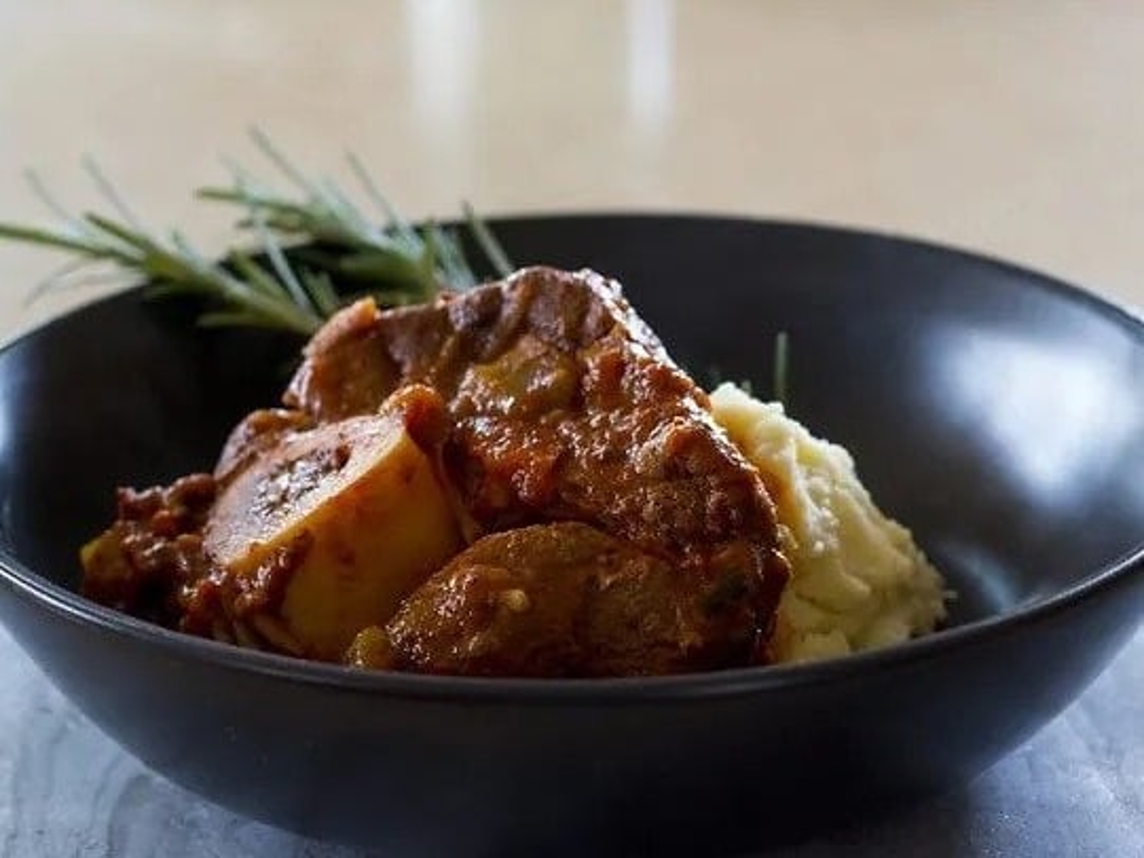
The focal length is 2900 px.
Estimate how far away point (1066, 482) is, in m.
0.552
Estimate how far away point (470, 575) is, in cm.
46.7
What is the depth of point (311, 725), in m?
0.425
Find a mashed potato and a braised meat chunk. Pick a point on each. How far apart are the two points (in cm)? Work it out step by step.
Mashed potato: at (832, 542), depth ≈ 51.2 cm
Braised meat chunk: at (470, 504), depth ≈ 49.1 cm
Offset across the image ≈ 6.4 cm
Depth offset = 51.2 - 49.1 = 2.1 cm
Straight-line distance = √(offset across the image² + depth offset²) = √(6.4² + 2.1²) = 6.7 cm
